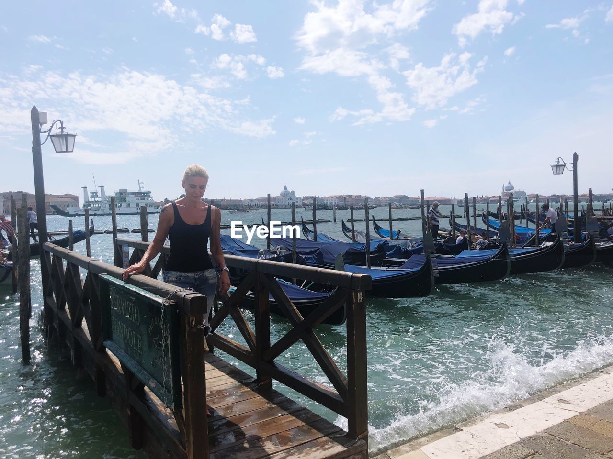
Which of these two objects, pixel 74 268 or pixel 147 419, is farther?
pixel 74 268

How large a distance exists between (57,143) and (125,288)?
4.22m

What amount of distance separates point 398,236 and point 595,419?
15280 mm

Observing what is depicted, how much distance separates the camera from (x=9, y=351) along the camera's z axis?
589 centimetres

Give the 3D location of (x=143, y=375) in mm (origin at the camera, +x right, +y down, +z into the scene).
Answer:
(-799, 719, 2160)

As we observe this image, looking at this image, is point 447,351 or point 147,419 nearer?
point 147,419

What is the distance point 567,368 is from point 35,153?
6.65m

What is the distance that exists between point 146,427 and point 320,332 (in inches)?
175

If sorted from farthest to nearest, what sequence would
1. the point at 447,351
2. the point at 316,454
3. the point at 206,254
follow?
the point at 447,351 → the point at 206,254 → the point at 316,454

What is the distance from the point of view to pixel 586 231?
1305cm

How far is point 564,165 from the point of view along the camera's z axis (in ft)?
44.2

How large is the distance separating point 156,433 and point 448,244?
12839mm

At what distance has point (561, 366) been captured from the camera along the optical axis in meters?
5.06

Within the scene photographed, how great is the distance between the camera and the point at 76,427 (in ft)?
12.2

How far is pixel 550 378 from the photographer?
4.66m

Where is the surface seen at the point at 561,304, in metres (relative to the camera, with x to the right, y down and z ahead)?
(4.99, 1.46, 8.59)

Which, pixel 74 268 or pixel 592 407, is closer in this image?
pixel 592 407

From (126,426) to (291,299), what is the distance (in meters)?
3.26

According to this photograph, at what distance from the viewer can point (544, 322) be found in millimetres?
7316

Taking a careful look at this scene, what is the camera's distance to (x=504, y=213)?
2670 cm

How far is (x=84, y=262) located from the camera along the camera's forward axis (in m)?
3.49

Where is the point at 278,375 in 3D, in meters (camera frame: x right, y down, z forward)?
(-0.17, 0.90, 2.71)

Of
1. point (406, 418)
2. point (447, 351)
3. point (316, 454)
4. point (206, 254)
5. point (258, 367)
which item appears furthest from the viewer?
point (447, 351)
